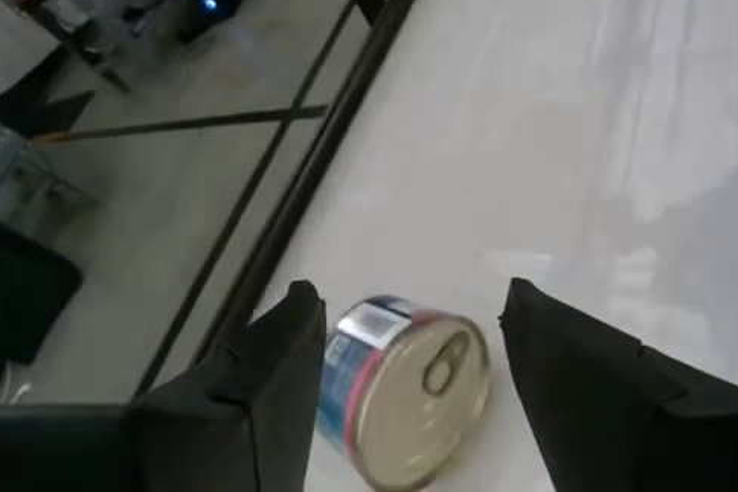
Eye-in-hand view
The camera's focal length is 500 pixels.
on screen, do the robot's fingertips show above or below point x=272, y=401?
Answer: Above.
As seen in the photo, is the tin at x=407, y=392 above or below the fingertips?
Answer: Below.
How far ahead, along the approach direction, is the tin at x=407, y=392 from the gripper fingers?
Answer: Roughly 3.3 in.
